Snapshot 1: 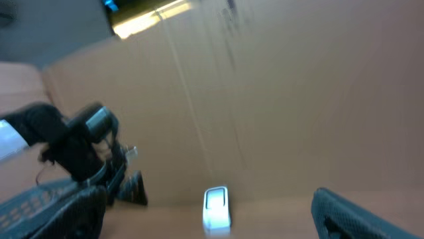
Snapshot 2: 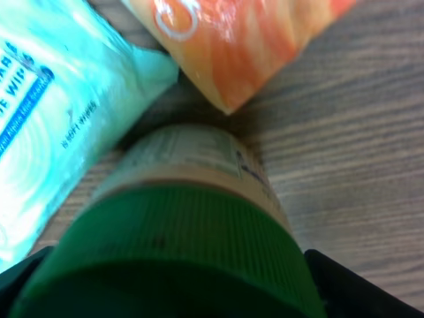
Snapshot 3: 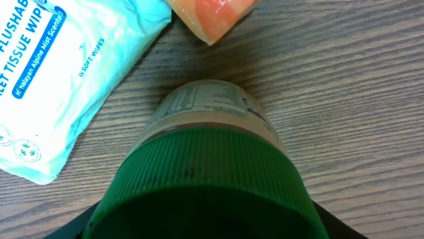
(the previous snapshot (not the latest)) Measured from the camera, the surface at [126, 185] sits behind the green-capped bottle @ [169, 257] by 1 inch.
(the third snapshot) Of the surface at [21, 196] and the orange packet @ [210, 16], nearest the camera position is the orange packet @ [210, 16].
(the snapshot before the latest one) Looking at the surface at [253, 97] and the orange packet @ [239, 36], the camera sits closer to the orange packet @ [239, 36].
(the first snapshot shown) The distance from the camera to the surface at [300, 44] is 22 inches.
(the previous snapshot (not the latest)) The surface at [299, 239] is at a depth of 6 inches.
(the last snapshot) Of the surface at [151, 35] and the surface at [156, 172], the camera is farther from the surface at [151, 35].
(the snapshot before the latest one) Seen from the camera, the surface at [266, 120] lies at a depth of 5 inches.
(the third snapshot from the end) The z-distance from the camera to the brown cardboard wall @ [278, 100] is 24 inches.
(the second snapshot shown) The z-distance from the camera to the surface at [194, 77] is 4 inches.
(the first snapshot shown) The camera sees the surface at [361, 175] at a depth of 24 inches.
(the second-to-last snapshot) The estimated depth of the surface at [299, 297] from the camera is 2 inches.
